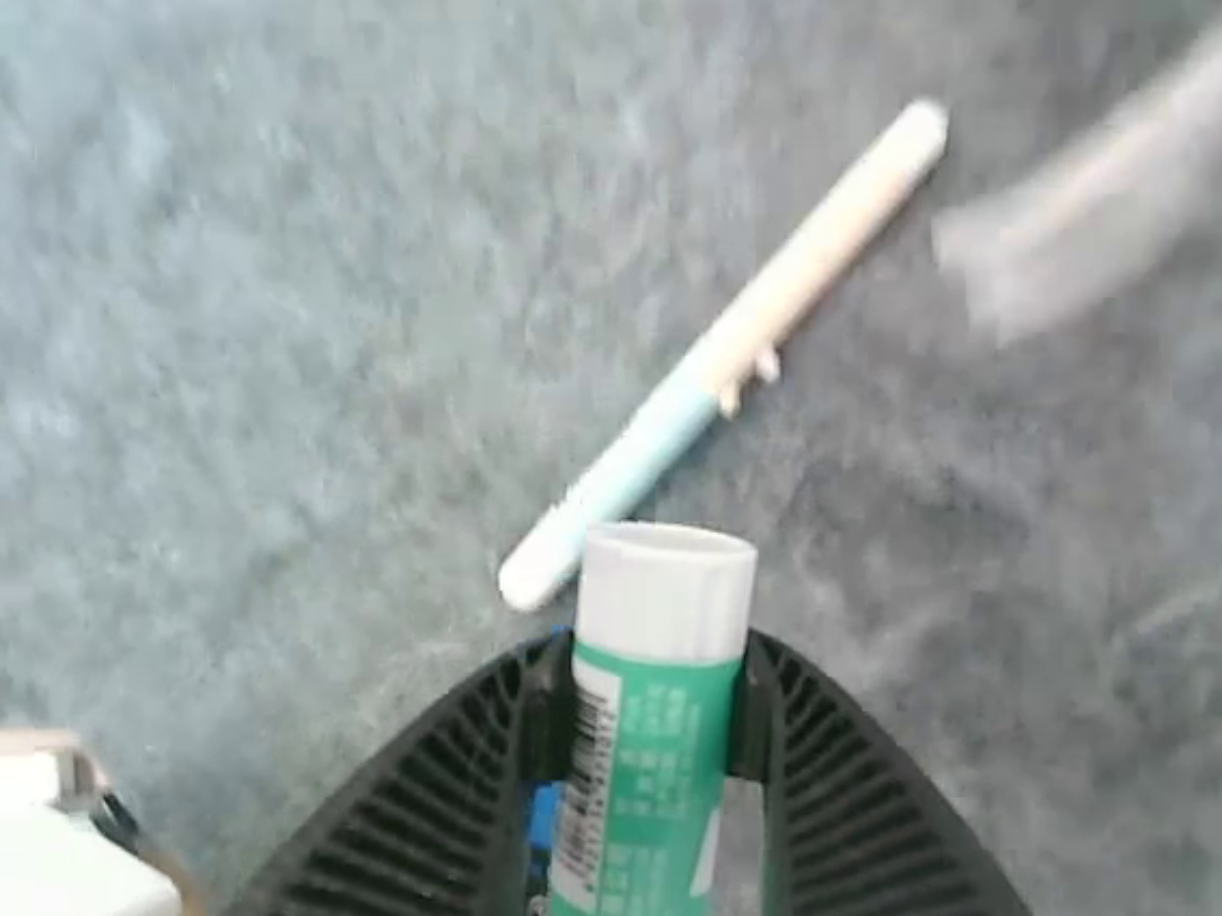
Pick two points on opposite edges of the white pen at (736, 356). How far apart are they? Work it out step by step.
Actual size: about 15.8 cm
Edges: (515, 606), (947, 120)
Size in the image = sqrt((947 - 515)^2 + (606 - 120)^2) = 650 px
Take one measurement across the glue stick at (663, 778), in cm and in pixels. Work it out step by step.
Actual size: about 1.9 cm
Edges: (572, 768), (722, 786)
Size in the image = sqrt((722 - 572)^2 + (786 - 768)^2) = 151 px
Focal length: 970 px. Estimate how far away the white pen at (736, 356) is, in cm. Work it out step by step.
Distance from the camera = focal length * actual size / size in the image = 970 * 15.8 / 650 = 23.6 cm
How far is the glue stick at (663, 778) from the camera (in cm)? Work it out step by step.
Distance from the camera = focal length * actual size / size in the image = 970 * 1.9 / 151 = 12.2 cm
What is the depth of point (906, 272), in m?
0.236
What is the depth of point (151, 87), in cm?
25.2
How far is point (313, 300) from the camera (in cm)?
24.0
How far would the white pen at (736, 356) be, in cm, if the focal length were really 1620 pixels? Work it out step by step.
Distance from the camera = focal length * actual size / size in the image = 1620 * 15.8 / 650 = 39.4 cm
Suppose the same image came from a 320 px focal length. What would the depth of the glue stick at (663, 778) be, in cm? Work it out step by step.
Distance from the camera = focal length * actual size / size in the image = 320 * 1.9 / 151 = 4.0 cm
